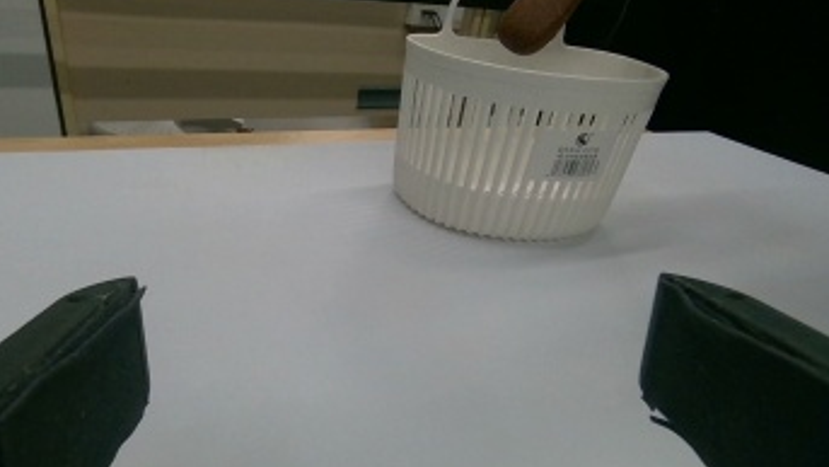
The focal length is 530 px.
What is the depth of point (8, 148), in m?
0.426
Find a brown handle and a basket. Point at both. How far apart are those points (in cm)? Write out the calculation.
Brown handle: at (540, 13), depth ≈ 27.8 cm
Basket: at (520, 124), depth ≈ 28.0 cm
Offset in the image plane ≈ 6.0 cm
Depth offset = 28.0 − 27.8 = 0.2 cm
Total distance = √(offset in the image plane² + depth offset²) = √(6.0² + 0.2²) = 6.0 cm
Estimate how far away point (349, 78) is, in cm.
153.9
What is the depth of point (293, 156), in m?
0.418
